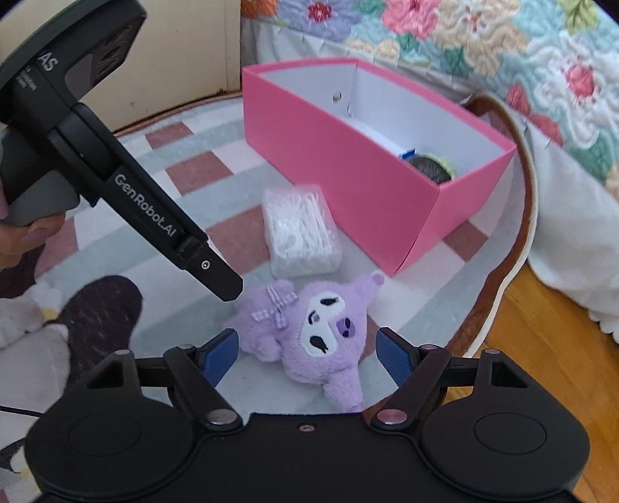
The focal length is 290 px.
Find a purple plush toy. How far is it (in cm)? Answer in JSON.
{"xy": [317, 331], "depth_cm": 18.6}
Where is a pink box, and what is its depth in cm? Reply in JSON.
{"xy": [334, 123], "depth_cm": 22.0}
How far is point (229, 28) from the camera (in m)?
0.39
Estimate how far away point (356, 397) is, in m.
0.17
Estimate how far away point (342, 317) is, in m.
0.20
